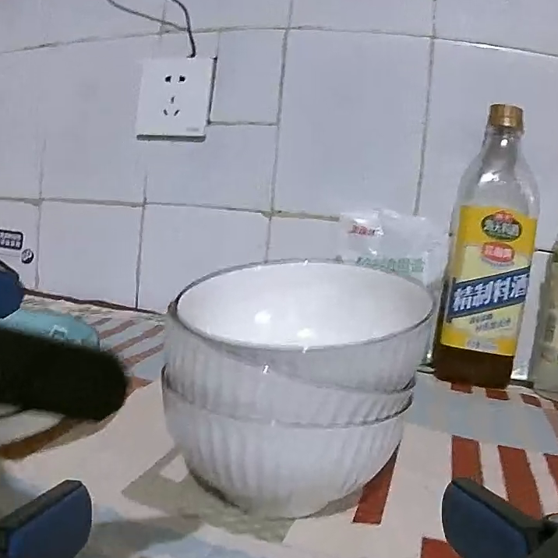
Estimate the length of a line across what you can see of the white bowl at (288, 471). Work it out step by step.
Real size ≈ 9.1 cm
Edges: (175, 441), (380, 468)
Apparent size = √((380 - 175)² + (468 - 441)²) = 207 px
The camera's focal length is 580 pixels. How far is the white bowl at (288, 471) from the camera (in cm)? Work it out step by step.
Depth = focal length · real size / apparent size = 580 · 9.1 / 207 = 25.5 cm
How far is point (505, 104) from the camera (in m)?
0.50
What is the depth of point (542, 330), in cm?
52.0
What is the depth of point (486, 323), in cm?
49.2
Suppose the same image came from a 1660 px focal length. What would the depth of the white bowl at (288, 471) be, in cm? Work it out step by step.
Depth = focal length · real size / apparent size = 1660 · 9.1 / 207 = 73.0 cm
